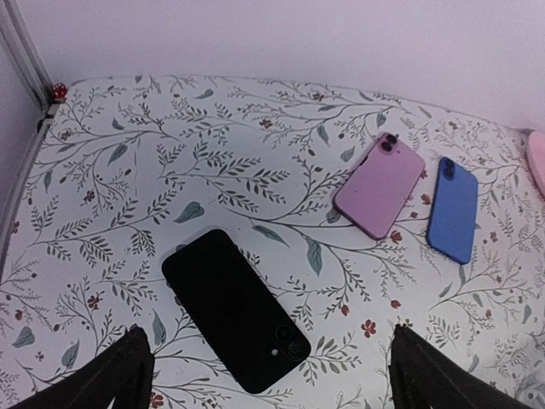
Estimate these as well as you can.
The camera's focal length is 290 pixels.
- lateral offset of the phone @ (256, 340) from the gripper fingers?
- 1.2 cm left
- Estimate the distance from the camera to the phone @ (256, 340).
- 23.2 cm
